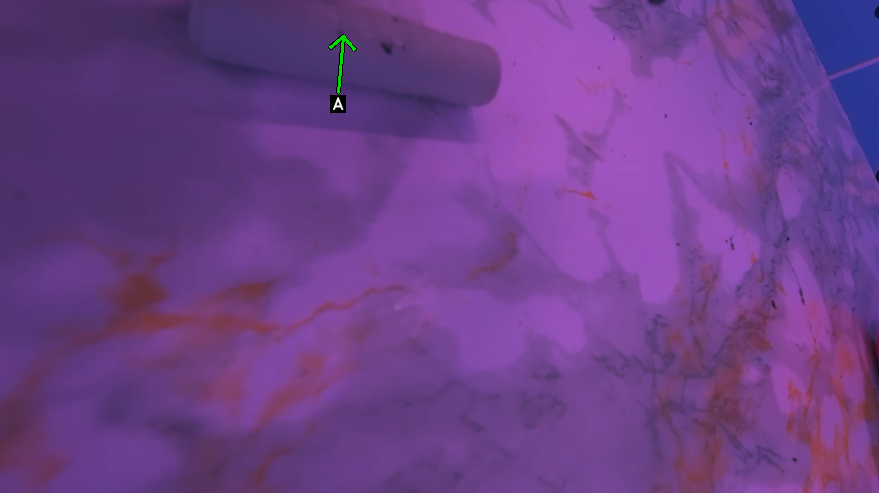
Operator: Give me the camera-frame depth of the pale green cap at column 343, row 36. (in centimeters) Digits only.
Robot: 8.3
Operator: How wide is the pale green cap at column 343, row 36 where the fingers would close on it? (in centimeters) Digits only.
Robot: 1.5
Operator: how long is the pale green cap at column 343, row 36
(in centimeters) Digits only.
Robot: 6.1
